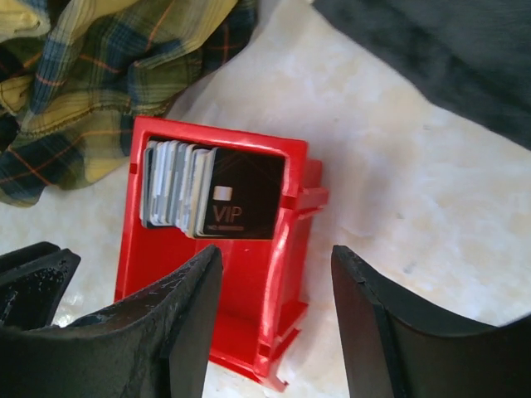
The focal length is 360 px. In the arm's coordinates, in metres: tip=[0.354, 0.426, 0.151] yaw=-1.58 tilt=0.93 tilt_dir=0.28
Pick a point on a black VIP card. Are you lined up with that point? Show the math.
Black VIP card: pixel (244, 188)
Spot straight below the gripper: (340, 230)
Error right in the picture ≈ -0.047 m
Error up in the picture ≈ 0.029 m
Picture right, in the arm's axes = (cos(yaw), sin(yaw)) = (cos(-1.58), sin(-1.58)) = (-0.009, -1.000)
Picture up, in the arm's axes = (-sin(yaw), cos(yaw)) = (1.000, -0.009)
Move = error right · picture right + error up · picture up = -0.047 · (-0.009, -1.000) + 0.029 · (1.000, -0.009) = (0.029, 0.047) m
New position = tip + move = (0.354, 0.426) + (0.029, 0.047) = (0.383, 0.473) m
Length of the move = √(0.029² + 0.047²) = 0.055 m
Lined up (within 0.02 m)? 0.055 ≥ 0.02, so no
